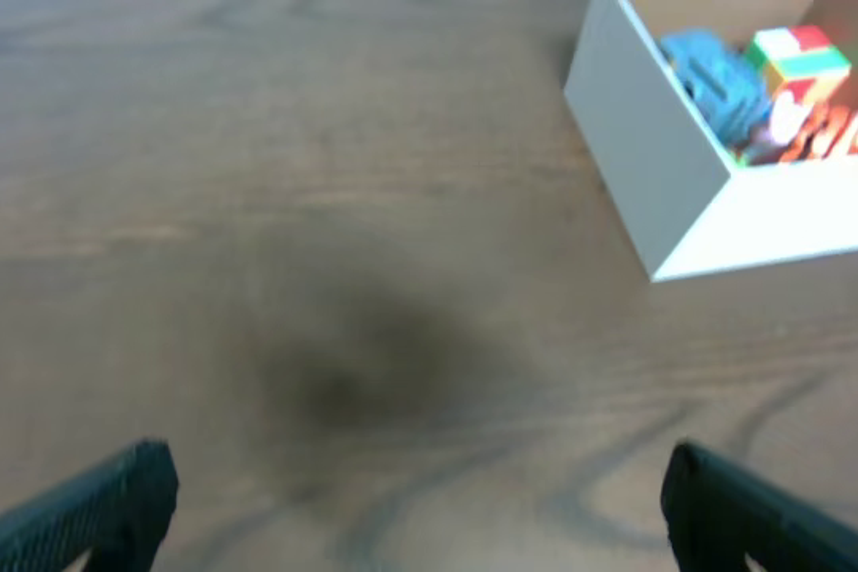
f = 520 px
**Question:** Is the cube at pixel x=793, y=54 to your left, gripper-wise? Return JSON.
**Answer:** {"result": false}

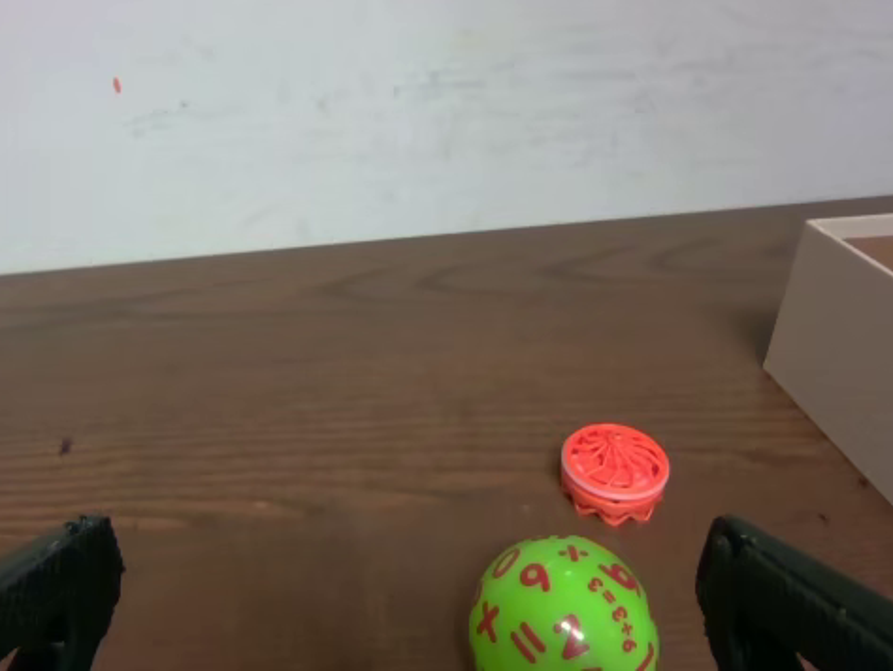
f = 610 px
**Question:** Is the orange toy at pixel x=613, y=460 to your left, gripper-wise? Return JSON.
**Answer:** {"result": false}

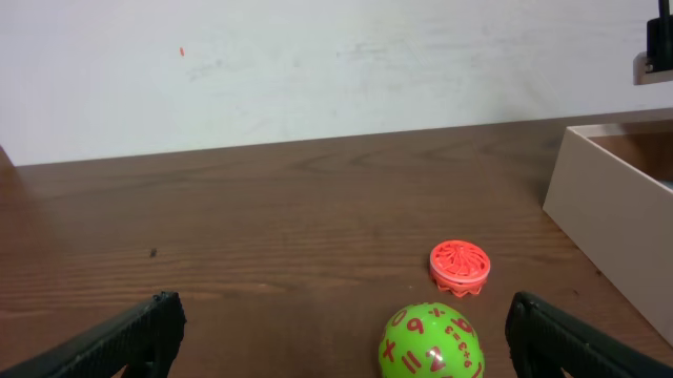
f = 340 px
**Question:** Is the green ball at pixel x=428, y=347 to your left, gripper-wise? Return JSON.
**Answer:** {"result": false}

